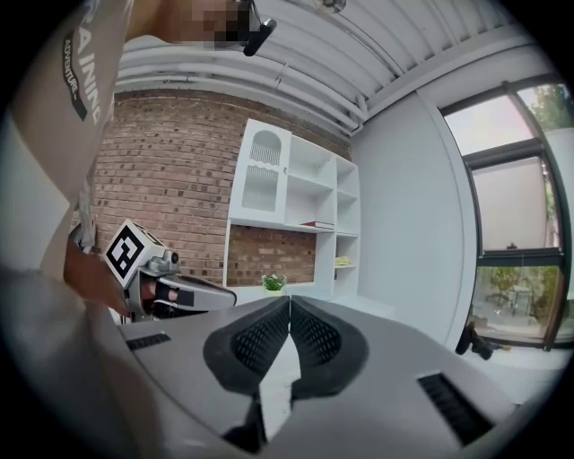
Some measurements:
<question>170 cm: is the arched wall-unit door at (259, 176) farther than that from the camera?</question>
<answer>No.</answer>
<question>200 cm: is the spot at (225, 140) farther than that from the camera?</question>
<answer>No.</answer>
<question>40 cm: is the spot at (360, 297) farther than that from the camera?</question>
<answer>Yes.</answer>
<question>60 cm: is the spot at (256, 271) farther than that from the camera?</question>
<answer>Yes.</answer>
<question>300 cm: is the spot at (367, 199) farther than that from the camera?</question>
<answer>No.</answer>
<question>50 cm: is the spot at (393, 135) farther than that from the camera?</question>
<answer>Yes.</answer>
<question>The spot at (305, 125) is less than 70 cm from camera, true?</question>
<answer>No.</answer>
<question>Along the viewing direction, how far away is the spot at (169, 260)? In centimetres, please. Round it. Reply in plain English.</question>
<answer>17 cm from the camera.</answer>
